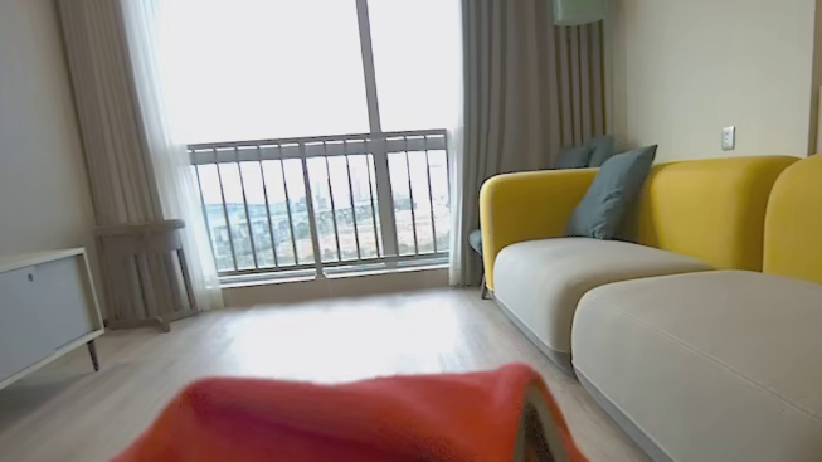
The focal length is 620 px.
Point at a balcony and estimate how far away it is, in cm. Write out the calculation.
Position in the image: (319, 195)
Endpoints: (316, 138), (325, 276)
Size in pixels = √((325 − 316)² + (276 − 138)²) = 138 px
Real size ≈ 87.4 cm
Distance = focal length × real size / size in pixels = 620 × 87.4 / 138 = 392.7 cm
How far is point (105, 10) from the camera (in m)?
3.213
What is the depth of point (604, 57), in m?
3.885
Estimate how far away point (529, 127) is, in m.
3.878
